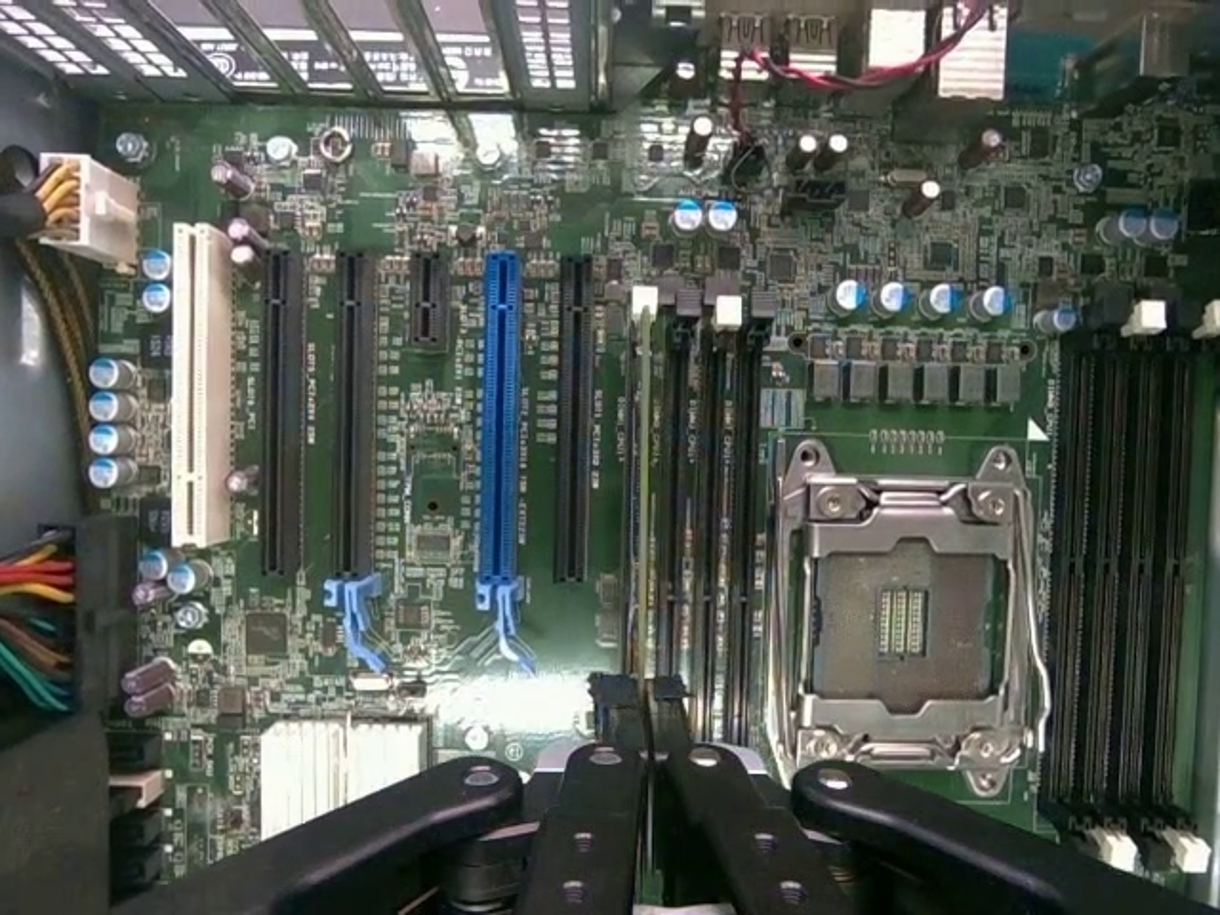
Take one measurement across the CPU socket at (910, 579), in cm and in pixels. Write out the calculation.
Real size ≈ 8.3 cm
Edge pixels: (904, 766), (914, 476)
Apparent size = sqrt((914 - 904)^2 + (766 - 476)^2) = 290 px
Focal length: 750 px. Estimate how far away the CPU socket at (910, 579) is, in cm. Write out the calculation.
Distance = focal length * real size / apparent size = 750 * 8.3 / 290 = 21.5 cm
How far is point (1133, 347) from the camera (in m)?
0.203
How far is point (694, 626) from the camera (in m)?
0.217
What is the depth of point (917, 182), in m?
0.213
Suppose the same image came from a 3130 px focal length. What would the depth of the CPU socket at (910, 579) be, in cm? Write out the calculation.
Distance = focal length * real size / apparent size = 3130 * 8.3 / 290 = 89.6 cm
